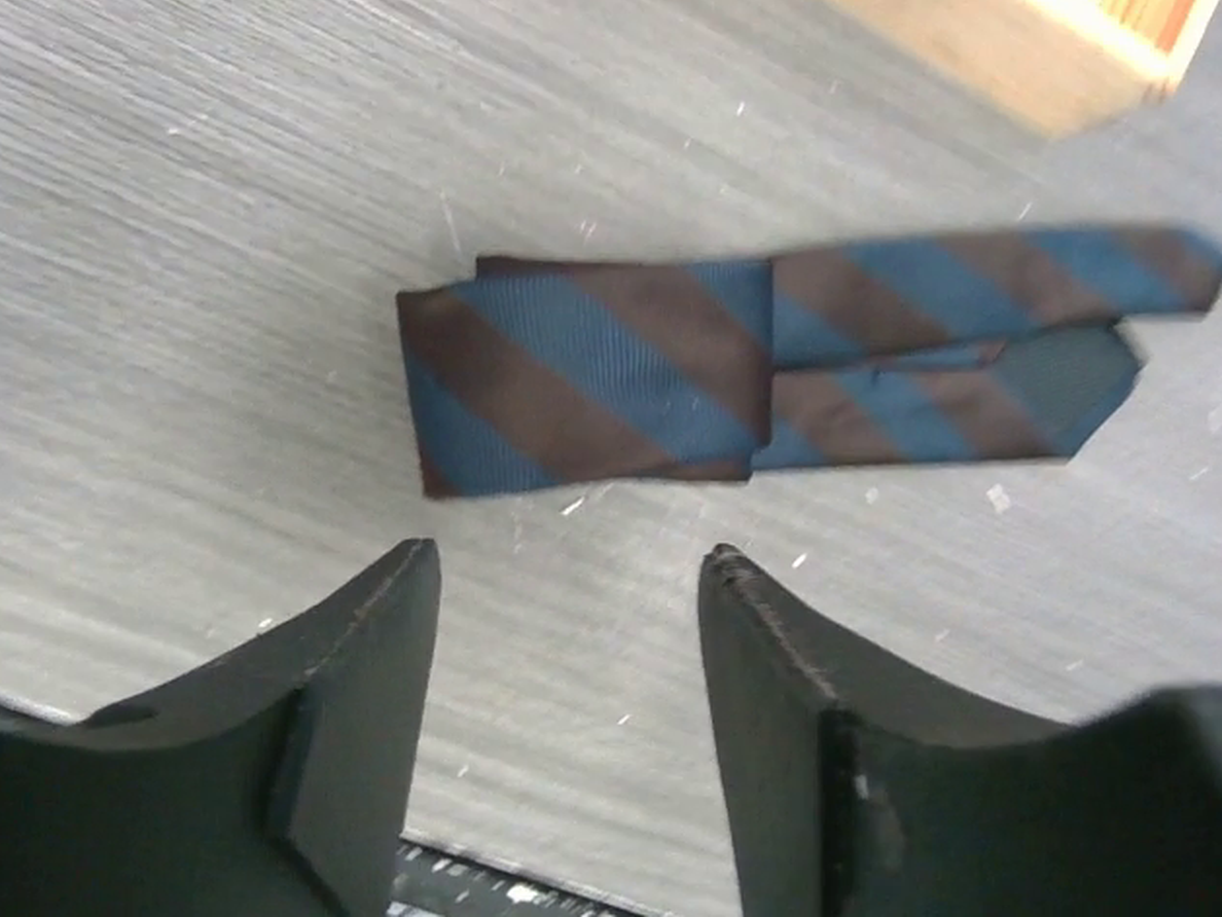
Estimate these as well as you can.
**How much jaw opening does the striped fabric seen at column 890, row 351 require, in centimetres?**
7.0 cm

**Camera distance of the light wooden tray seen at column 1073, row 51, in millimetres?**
239 mm

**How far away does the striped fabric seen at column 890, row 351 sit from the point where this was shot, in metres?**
0.278 m

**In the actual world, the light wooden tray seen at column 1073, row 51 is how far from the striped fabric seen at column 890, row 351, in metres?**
0.098 m

